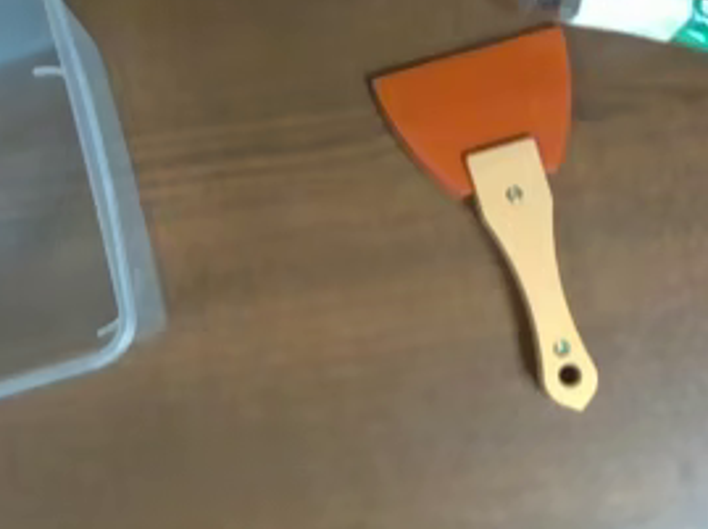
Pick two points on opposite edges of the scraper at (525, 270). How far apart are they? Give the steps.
Physical size ~ 17.9 cm
Opposite edges: (465, 52), (563, 407)
Apparent size = sqrt((563 - 465)**2 + (407 - 52)**2) = 368 px
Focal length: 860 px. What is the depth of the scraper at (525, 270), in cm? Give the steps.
Depth = focal length * physical size / apparent size = 860 * 17.9 / 368 = 41.8 cm
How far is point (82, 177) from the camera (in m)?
0.449
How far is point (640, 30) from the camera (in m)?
0.412
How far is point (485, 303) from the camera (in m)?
0.421
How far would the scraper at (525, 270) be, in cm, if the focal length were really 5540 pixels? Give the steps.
Depth = focal length * physical size / apparent size = 5540 * 17.9 / 368 = 269.5 cm
